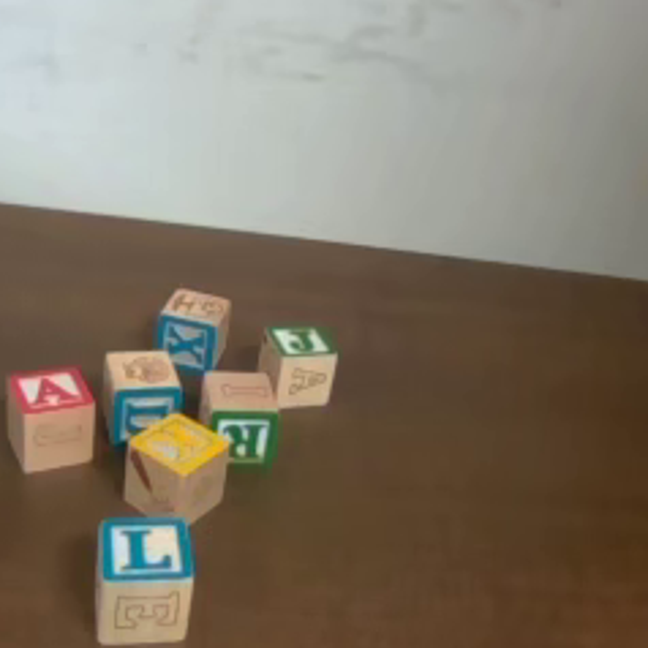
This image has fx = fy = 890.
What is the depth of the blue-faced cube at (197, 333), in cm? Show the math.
True size ≈ 3.3 cm
Opposite edges: (160, 324), (223, 340)
Size in the image = sqrt((223 - 160)^2 + (340 - 324)^2) = 65 px
Depth = focal length * true size / size in the image = 890 * 3.3 / 65 = 45.2 cm
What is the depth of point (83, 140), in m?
0.604
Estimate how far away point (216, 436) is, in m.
0.361
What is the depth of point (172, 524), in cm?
31.4
